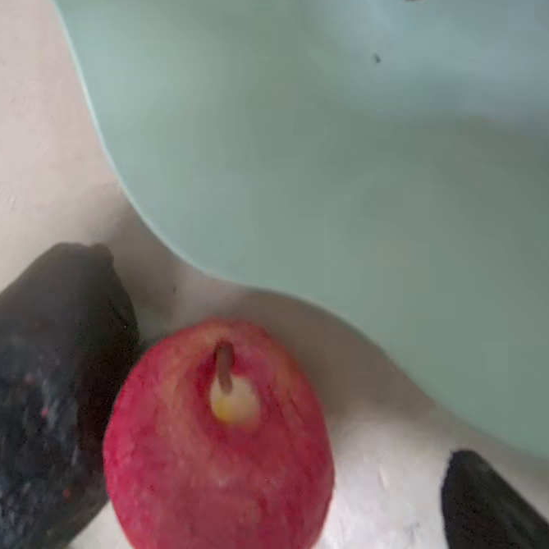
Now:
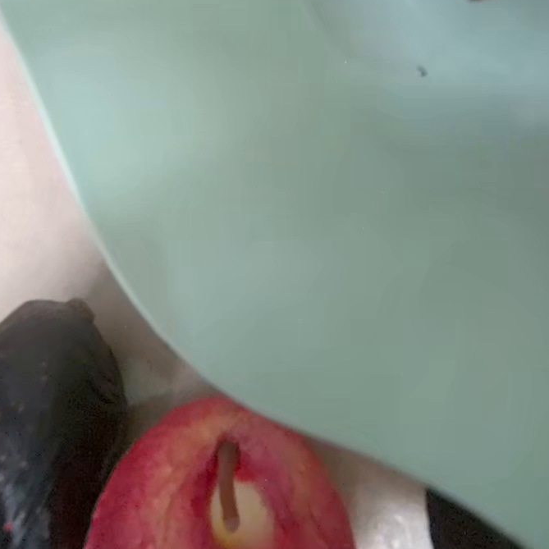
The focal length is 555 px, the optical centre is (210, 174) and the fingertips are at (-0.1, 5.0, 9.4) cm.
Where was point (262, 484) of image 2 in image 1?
[251, 377]
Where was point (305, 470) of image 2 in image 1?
[286, 370]
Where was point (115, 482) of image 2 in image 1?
[132, 374]
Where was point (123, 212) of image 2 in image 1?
[146, 143]
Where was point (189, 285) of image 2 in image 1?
[183, 200]
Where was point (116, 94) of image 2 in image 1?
[139, 53]
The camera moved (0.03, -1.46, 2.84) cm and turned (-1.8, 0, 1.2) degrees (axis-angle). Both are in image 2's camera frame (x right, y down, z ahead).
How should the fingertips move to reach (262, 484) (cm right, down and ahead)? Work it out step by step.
Same point in image 1: (251, 377)
Lens distortion: small
Without the rotation = (251, 377) rotated by (1.8, 0, -1.2) degrees = (255, 357)
Parallax in y = 357 - 484 = -127 px
Pixels from centre = 357 - 174 = 183 px
Depth = (focal length · move down - pixels from centre · move ahead) / parallax = (555 · (-1.46) - 183 · 2.84) / (-127) = (-810.3 - 519.72) / (-127) = -1330.02 / (-127) = 10.5 cm
Right of the camera ≈ 1.0 cm
Down from the camera ≈ 5.5 cm
From the fingertips = (right, down, depth) - fingertips = (1.0, 5.5, 10.5) - (-0.1, 5.0, 9.4) = (1.1, 0.5, 1.1) cm
Is that point where the fingertips would close? maybe
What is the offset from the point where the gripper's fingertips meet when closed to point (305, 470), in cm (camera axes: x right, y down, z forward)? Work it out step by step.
Same point in image 1: (286, 370)
Lens distortion: small
Without the rotation = (286, 370) rotated by (1.8, 0, -1.2) degrees = (289, 349)
Parallax in y = 349 - 470 = -121 px
Pixels from centre = 349 - 174 = 175 px
Depth = (focal length · move down - pixels from centre · move ahead) / parallax = (555 · (-1.46) - 175 · 2.84) / (-121) = (-810.3 - 497) / (-121) = -1307.3 / (-121) = 10.8 cm
Right of the camera ≈ 1.9 cm
Down from the camera ≈ 5.4 cm
From the fingertips = (right, down, depth) - fingertips = (1.9, 5.4, 10.8) - (-0.1, 5.0, 9.4) = (2.0, 0.4, 1.4) cm
Is that point where the fingertips would close? maybe
